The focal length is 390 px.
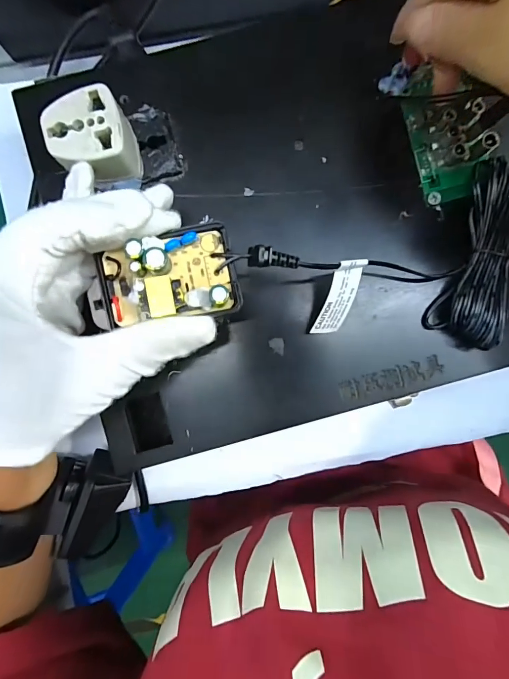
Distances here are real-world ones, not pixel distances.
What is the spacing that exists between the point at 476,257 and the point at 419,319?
0.145 feet

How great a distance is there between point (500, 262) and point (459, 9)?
0.385ft

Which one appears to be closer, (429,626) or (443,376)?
(429,626)

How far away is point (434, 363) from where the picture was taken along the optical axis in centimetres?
22.6

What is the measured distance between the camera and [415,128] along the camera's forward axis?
0.727ft

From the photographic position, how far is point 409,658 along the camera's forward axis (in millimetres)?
167

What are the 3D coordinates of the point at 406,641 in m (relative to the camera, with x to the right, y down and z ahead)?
(0.067, 0.133, 0.173)

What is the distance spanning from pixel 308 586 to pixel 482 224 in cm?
21.7

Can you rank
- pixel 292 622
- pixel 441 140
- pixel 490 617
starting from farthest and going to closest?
pixel 441 140 > pixel 292 622 > pixel 490 617

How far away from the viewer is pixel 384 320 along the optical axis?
8.85 inches

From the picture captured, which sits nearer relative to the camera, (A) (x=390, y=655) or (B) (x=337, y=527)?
(A) (x=390, y=655)

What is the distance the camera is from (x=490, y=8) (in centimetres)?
14.3

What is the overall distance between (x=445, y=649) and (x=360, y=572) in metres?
0.05

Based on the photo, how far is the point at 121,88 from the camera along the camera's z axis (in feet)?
0.80

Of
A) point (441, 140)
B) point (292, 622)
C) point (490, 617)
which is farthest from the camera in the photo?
point (441, 140)

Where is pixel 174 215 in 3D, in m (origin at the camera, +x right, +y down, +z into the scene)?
(-0.034, -0.053, 0.167)

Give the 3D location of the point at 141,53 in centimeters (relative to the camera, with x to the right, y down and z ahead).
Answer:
(-7.0, -17.8, 24.4)

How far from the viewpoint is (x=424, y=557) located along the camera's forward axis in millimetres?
198

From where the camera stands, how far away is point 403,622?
0.18 m

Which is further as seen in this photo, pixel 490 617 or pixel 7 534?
pixel 7 534

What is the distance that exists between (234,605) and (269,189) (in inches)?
9.03

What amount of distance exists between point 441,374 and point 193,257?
0.16 m

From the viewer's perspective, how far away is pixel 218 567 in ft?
0.75
